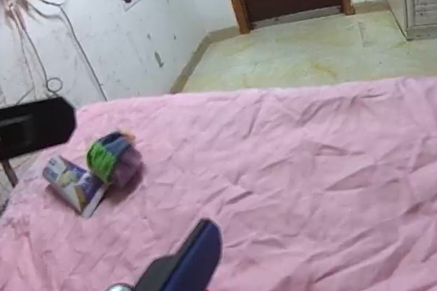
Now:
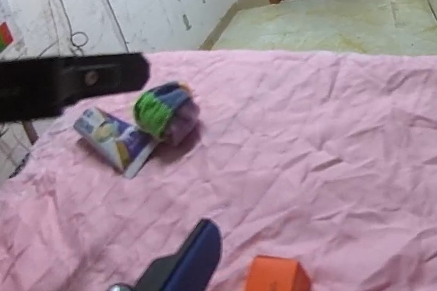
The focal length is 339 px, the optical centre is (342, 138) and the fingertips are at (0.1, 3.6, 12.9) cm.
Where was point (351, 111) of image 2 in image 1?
[266, 146]
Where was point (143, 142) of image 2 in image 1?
[96, 186]
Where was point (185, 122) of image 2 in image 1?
[128, 166]
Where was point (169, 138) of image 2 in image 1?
[116, 181]
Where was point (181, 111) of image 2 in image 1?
[123, 157]
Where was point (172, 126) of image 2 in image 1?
[117, 171]
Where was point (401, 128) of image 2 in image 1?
[308, 158]
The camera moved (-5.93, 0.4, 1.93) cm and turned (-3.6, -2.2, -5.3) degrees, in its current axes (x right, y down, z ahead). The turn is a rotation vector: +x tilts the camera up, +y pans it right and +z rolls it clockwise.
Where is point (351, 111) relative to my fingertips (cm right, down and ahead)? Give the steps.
Match in image 1: (266, 146)
Lens distortion: small
With the camera's turn undone = (266, 146) rotated by (3.6, 2.2, 5.3) degrees = (280, 118)
Disparity in x = 280 - 351 = -71 px
Pixels from centre = 280 - 342 = -62 px
Depth = (focal length × move right - pixels from centre × move ahead) / disparity = (339 × (-5.93) - (-62) × 1.93) / (-71) = (-2010.27 - (-119.66)) / (-71) = -1890.61 / (-71) = 26.6 cm
Right of the camera = (x - centre x) × depth / focal length = (351 - 342) × 26.6 / 339 = 0.7 cm
Down from the camera = (y - centre y) × depth / focal length = (111 - 138) × 26.6 / 339 = -2.1 cm
From the fingertips = (right, down, depth) - fingertips = (0.7, -2.1, 26.6) - (0.1, 3.6, 12.9) = (0.6, -5.7, 13.7) cm
Would the fingertips close on that exact spot? no
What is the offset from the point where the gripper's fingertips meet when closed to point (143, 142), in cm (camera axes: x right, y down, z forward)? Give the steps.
Match in image 1: (96, 186)
Lens distortion: too large to triangulate
Estimated depth ≈ 25.1 cm
Right of the camera ≈ -16.8 cm
Down from the camera ≈ 0.3 cm
From the fingertips = (right, down, depth) - fingertips = (-16.8, 0.3, 25.1) - (0.1, 3.6, 12.9) = (-16.9, -3.3, 12.2) cm
Would the fingertips close on that exact spot? no
